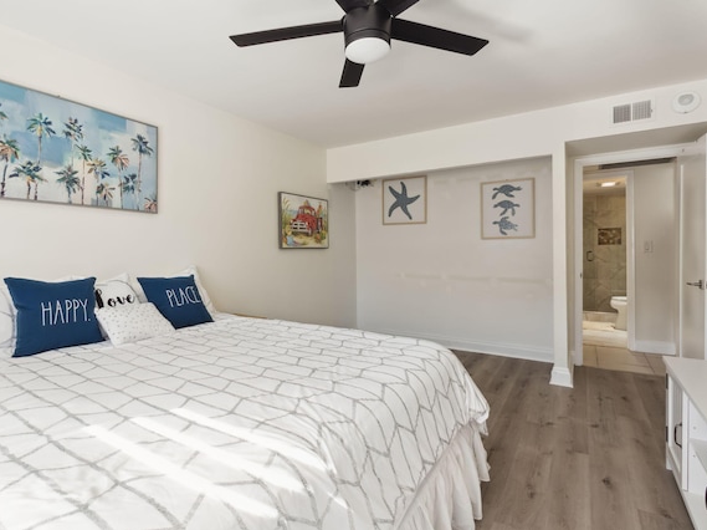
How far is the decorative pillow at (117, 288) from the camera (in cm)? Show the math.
Opposite edges: (96, 301), (137, 294)
Physical size: about 24.5 cm
Size in the image = sqrt((137 - 96)^2 + (301 - 294)^2) = 42 px
Focal length: about 390 px
Distance = focal length * physical size / size in the image = 390 * 24.5 / 42 = 227.5 cm
